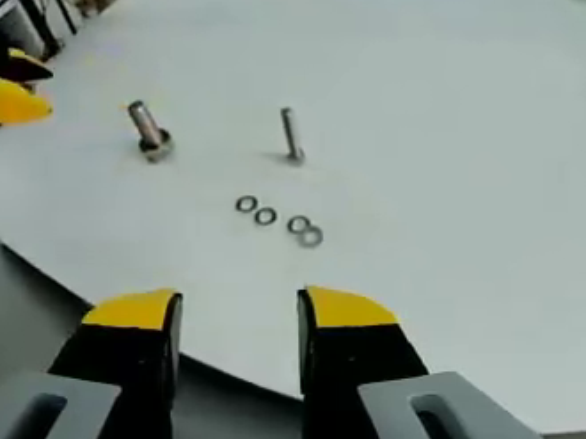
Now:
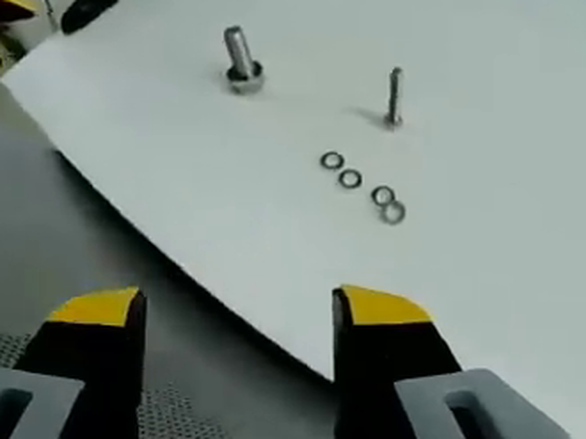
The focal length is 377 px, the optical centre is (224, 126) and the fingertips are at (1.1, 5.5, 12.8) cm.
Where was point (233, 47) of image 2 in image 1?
[139, 120]
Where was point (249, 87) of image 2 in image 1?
[160, 155]
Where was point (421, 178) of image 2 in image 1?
[332, 202]
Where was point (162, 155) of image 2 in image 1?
[93, 231]
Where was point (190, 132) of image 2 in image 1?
[114, 205]
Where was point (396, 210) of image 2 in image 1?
[314, 234]
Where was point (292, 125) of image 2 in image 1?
[204, 180]
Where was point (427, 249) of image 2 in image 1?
[350, 262]
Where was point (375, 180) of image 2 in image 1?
[289, 213]
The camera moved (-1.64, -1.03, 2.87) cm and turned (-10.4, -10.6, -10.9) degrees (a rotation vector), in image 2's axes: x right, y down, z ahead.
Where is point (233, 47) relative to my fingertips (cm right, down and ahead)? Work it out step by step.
Same point in image 1: (139, 120)
Lens distortion: too large to triangulate
Estimated depth ≈ 34.3 cm
Right of the camera = (x - centre x) * depth / focal length = (233 - 224) * 34.3 / 377 = 0.8 cm
Down from the camera = (y - centre y) * depth / focal length = (47 - 126) * 34.3 / 377 = -7.2 cm
From the fingertips = (right, down, depth) - fingertips = (0.8, -7.2, 34.3) - (1.1, 5.5, 12.8) = (-0.3, -12.7, 21.5) cm
Is that point where the fingertips would close? no
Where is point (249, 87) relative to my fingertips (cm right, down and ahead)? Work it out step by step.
Same point in image 1: (160, 155)
Lens distortion: small
Corrected for the turn = (160, 155) rotated by (10.4, 10.6, 10.9) degrees = (232, 81)
Shift in x = 232 - 249 = -17 px
Pixels from centre = 232 - 224 = 8 px
Depth = (focal length * move right - pixels from centre * move ahead) / shift = (377 * (-1.64) - 8 * 2.87) / (-17) = (-618.28 - 22.96) / (-17) = -641.24 / (-17) = 37.7 cm
Right of the camera = (x - centre x) * depth / focal length = (249 - 224) * 37.7 / 377 = 2.5 cm
Down from the camera = (y - centre y) * depth / focal length = (87 - 126) * 37.7 / 377 = -3.9 cm
From the fingertips = (right, down, depth) - fingertips = (2.5, -3.9, 37.7) - (1.1, 5.5, 12.8) = (1.4, -9.4, 24.9) cm
Is that point where the fingertips would close? no
